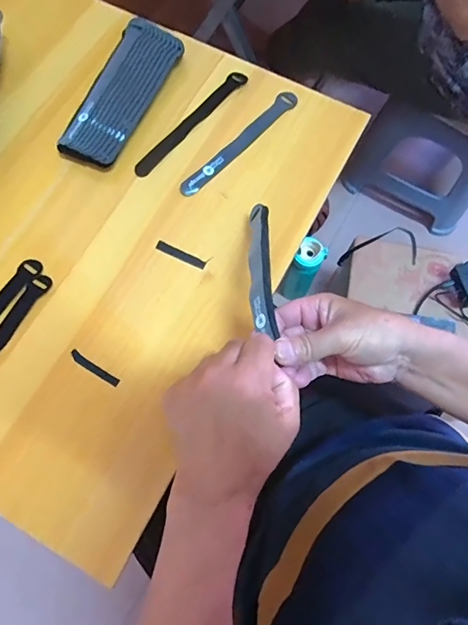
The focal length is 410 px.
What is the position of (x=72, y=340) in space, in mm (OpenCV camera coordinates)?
(-173, 30, 435)

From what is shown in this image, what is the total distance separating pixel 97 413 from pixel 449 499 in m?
0.315

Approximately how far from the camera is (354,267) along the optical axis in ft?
2.495

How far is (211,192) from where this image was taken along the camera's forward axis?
0.491m

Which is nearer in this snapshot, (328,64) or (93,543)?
(93,543)

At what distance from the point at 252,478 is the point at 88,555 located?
212 mm

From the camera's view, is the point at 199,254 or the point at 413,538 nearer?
the point at 413,538

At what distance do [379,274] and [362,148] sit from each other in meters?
0.380

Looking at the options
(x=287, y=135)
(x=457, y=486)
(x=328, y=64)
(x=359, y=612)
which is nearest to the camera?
(x=359, y=612)

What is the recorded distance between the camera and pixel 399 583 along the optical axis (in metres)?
0.253

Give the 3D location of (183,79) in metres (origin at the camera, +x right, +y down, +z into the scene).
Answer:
(-0.067, -0.306, 0.535)

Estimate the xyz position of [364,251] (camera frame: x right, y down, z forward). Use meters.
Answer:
(0.243, -0.115, 0.758)

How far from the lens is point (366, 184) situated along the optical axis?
1019mm

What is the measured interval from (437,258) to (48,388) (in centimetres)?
68.3

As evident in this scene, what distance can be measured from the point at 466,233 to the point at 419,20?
807 mm

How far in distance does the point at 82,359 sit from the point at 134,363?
0.178 ft

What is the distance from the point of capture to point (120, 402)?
0.418 m

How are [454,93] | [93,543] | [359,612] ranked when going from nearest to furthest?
1. [359,612]
2. [93,543]
3. [454,93]

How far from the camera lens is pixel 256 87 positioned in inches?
20.96

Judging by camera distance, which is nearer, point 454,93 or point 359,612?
point 359,612

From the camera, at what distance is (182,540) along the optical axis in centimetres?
27.6

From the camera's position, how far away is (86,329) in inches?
17.29

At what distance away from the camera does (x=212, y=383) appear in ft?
0.876
